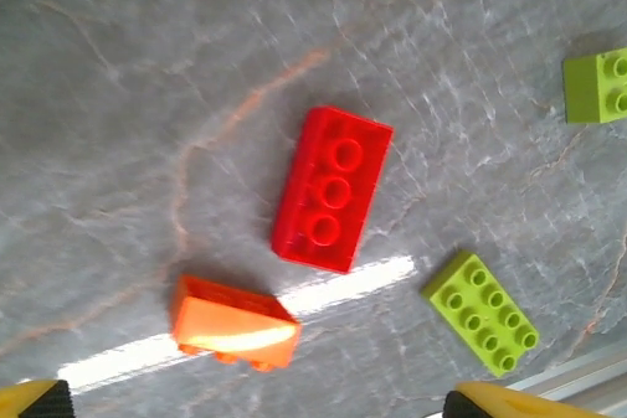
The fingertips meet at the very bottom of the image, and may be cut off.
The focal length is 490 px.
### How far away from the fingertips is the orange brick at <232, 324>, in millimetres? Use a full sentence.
The distance separating the orange brick at <232, 324> from the fingertips is 95 millimetres.

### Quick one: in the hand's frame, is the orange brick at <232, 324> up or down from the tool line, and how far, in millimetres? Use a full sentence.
The gripper's vertical error to the orange brick at <232, 324>, expressed in its own frame, is 45 millimetres down.

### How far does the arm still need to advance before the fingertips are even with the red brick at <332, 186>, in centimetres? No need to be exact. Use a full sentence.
The remaining forward travel before the fingers are even with the red brick at <332, 186> is 12 centimetres.

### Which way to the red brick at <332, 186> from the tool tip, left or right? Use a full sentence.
Compared with the jaws, the red brick at <332, 186> is off to the right.

